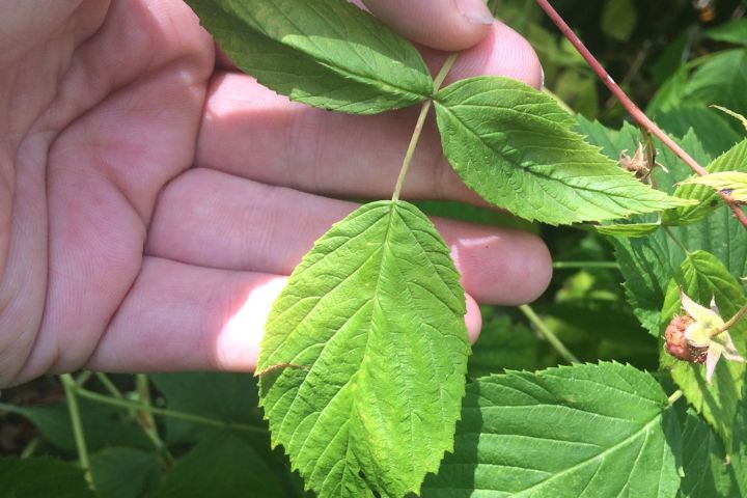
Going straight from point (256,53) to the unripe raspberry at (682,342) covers 105 mm.
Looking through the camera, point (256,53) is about 232 mm away.
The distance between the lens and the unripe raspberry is 234 mm.
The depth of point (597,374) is 253 mm.
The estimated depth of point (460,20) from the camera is 239 mm.
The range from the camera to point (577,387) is 252 mm.
